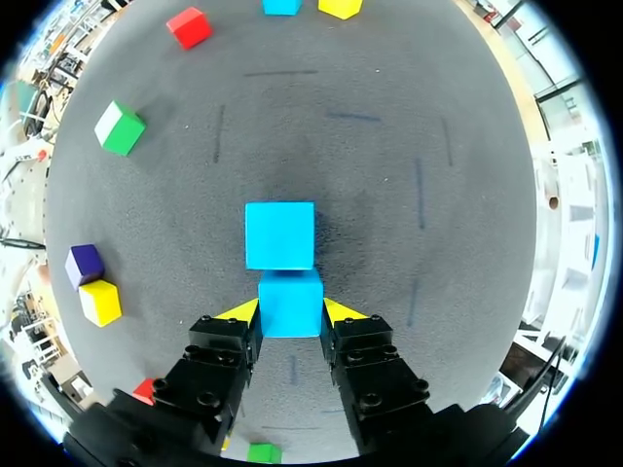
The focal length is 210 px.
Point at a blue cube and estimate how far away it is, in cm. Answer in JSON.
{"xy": [277, 228], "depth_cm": 8.7}
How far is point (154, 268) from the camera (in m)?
0.119
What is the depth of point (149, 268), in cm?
11.9
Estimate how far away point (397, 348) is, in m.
0.119
